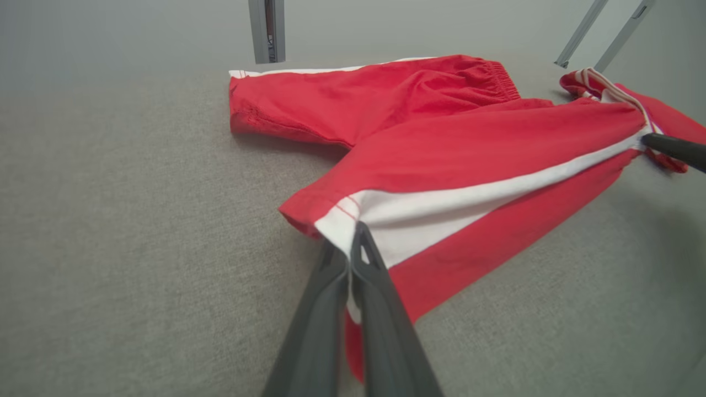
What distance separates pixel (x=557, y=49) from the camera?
About 921 millimeters
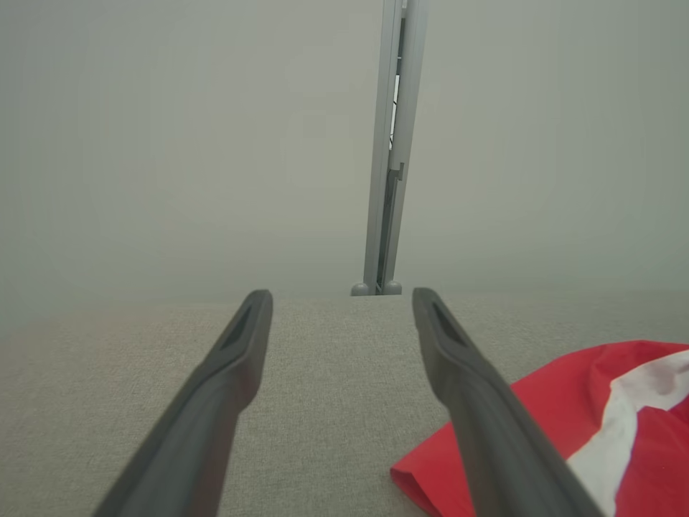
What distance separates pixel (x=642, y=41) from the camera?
About 641 millimeters
